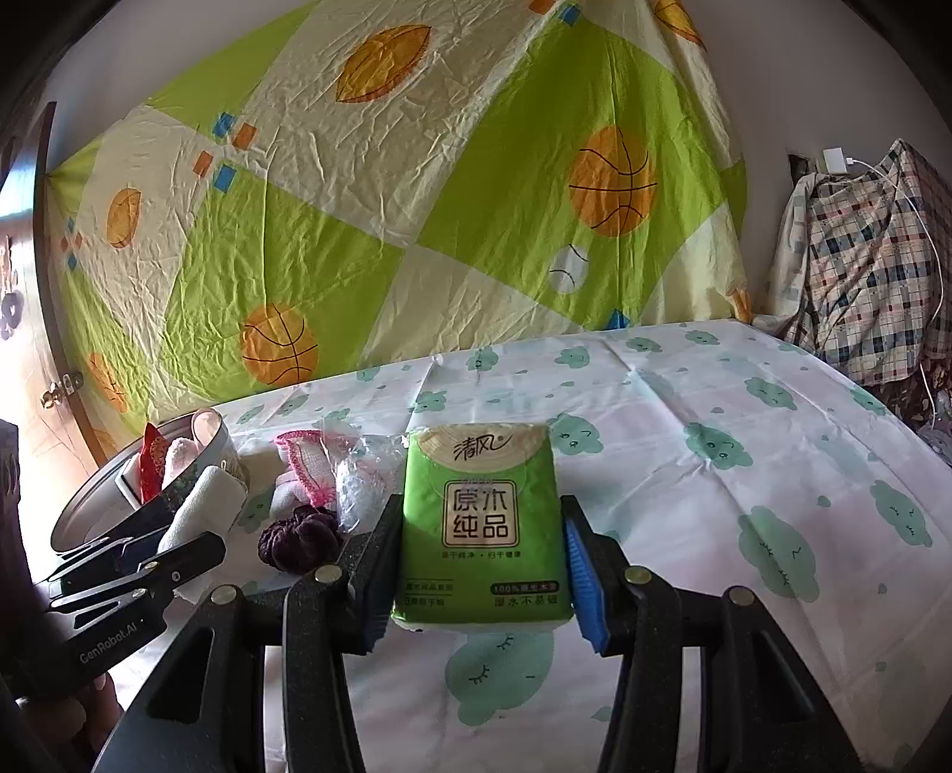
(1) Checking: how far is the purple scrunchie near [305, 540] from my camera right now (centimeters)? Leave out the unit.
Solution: 18.8
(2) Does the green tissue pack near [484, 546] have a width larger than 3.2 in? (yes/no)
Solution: no
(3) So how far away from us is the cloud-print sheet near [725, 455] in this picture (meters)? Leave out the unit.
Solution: 0.217
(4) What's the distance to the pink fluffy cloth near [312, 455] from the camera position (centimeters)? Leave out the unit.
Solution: 24.1
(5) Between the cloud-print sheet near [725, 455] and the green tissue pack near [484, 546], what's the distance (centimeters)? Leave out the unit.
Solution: 21.1
